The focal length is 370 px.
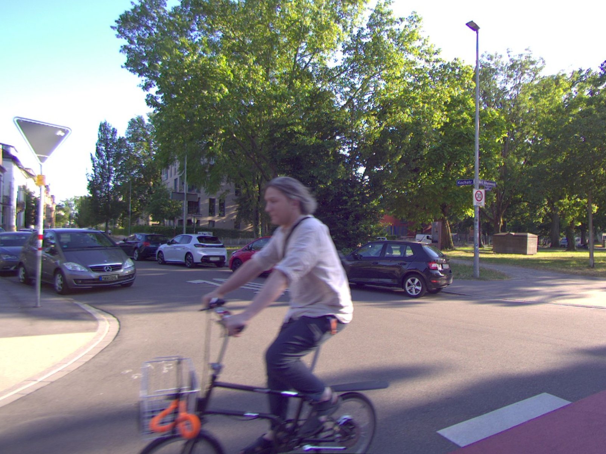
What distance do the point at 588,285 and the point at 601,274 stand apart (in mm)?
3460

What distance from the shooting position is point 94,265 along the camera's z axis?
32.5 feet

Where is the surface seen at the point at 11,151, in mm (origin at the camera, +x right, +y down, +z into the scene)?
(-49859, -12511, 68153)

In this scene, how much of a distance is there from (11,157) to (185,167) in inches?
2008

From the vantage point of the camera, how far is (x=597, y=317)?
675cm

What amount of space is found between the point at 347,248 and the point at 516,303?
7.95m

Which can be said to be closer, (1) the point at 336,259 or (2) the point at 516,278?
(1) the point at 336,259

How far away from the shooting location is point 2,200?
196 feet

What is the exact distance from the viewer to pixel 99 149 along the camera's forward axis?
4556cm

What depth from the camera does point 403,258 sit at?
32.1 feet

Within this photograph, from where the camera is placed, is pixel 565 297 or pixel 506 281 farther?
pixel 506 281

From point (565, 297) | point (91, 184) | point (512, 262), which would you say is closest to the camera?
point (565, 297)

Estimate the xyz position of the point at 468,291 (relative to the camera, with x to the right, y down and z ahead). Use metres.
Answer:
(4.78, 1.78, 10.43)

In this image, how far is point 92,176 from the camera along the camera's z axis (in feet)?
143

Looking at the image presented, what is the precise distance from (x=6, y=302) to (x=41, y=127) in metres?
3.30

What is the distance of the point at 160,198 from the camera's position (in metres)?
45.5

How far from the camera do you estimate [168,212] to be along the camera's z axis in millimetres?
47699

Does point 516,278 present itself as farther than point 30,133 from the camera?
Yes

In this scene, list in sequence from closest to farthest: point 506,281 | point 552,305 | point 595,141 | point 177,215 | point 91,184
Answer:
point 552,305 → point 506,281 → point 595,141 → point 91,184 → point 177,215

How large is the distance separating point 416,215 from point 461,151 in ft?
26.5

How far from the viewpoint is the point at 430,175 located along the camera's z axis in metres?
25.5

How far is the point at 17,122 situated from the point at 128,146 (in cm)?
6724

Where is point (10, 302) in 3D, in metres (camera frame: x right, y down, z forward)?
(-5.51, 1.38, 7.48)
